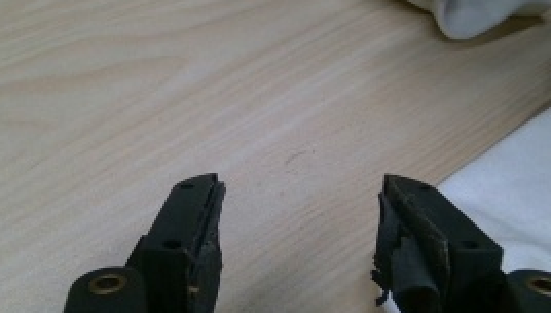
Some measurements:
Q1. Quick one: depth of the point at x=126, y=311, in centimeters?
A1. 6.1

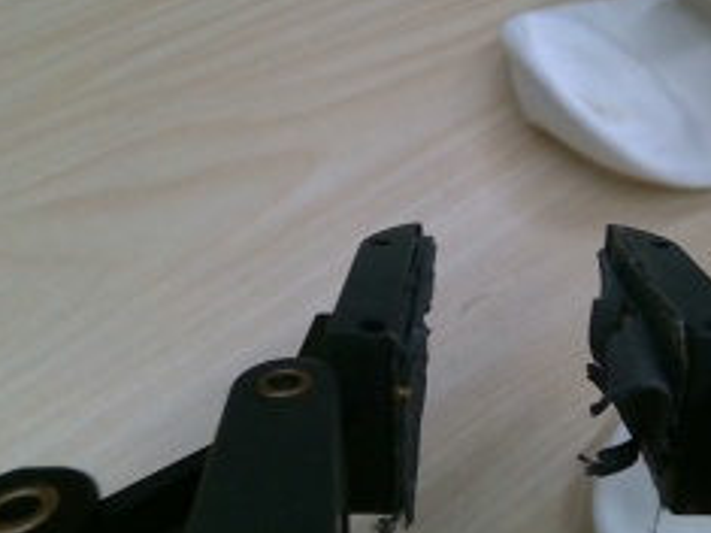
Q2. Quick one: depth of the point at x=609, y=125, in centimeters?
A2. 16.7

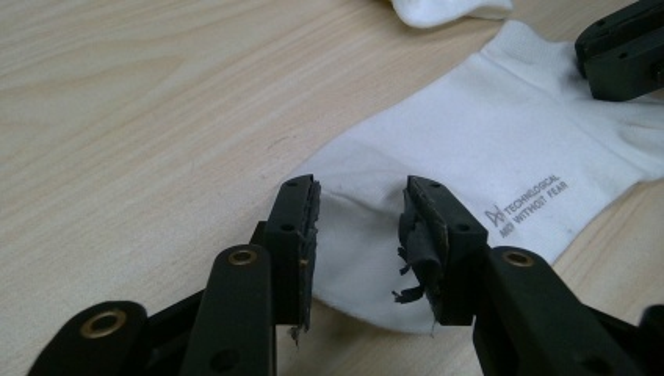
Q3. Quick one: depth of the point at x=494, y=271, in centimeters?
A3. 6.4

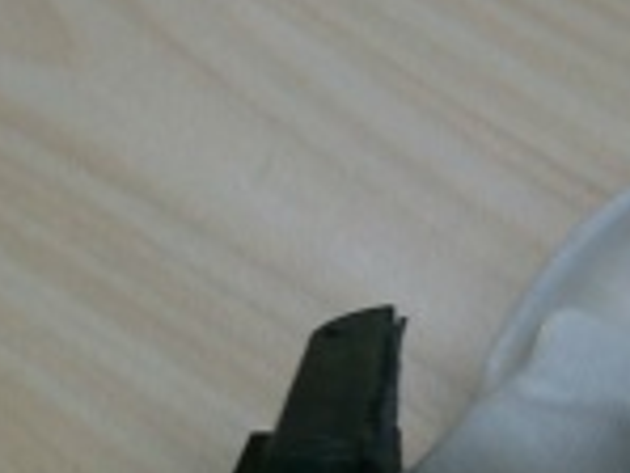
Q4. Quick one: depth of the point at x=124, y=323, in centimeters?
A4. 14.5

